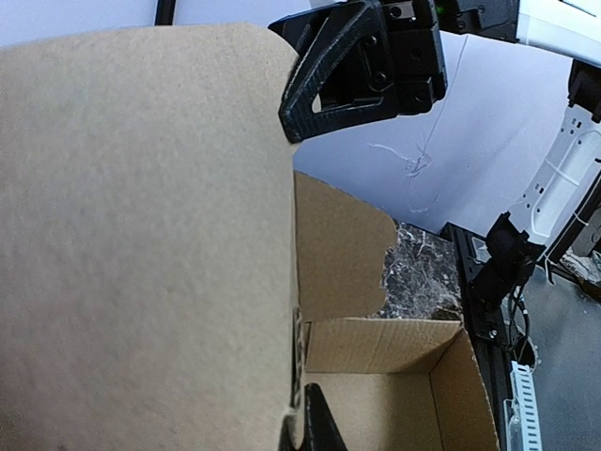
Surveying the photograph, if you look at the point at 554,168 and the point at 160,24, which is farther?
the point at 160,24

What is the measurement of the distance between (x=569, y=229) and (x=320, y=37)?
2.464ft

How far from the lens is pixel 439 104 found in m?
0.533

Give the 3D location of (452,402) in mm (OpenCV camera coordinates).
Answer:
(109, 120, 180)

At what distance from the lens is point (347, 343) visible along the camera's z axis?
196mm

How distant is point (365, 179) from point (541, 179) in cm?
36.6

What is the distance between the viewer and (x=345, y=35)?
12.5 centimetres

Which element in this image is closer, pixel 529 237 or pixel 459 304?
pixel 529 237

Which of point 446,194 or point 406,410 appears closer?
point 406,410

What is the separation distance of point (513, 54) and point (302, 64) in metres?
0.563

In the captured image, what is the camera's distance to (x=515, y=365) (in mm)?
372

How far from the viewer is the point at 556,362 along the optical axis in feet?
1.256

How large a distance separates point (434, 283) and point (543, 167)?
24.8 cm

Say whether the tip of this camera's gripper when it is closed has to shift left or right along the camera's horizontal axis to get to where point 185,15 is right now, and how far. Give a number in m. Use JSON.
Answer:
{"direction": "left", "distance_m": 0.236}

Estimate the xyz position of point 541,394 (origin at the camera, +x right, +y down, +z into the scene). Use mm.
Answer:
(365, 245, 330)

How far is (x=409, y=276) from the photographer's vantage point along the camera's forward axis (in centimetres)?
47.9

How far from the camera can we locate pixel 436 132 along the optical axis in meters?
0.563

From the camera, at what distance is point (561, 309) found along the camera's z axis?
19.64 inches

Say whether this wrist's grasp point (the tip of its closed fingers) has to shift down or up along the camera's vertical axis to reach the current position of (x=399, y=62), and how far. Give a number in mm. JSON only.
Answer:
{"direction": "up", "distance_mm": 142}

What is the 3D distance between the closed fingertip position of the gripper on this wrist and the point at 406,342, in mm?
126

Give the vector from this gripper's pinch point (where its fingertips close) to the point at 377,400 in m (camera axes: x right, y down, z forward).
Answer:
(0.057, 0.069, 0.108)

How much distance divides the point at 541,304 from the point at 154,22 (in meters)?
0.999

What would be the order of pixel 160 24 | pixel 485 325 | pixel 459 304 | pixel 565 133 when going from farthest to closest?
1. pixel 160 24
2. pixel 459 304
3. pixel 485 325
4. pixel 565 133

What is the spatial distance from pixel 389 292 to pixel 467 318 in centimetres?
13.8

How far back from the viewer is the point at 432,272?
50.3 cm

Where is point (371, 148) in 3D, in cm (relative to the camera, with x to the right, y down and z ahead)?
(15.7, -15.6, 61.9)

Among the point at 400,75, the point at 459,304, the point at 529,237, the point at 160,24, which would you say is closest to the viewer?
the point at 400,75
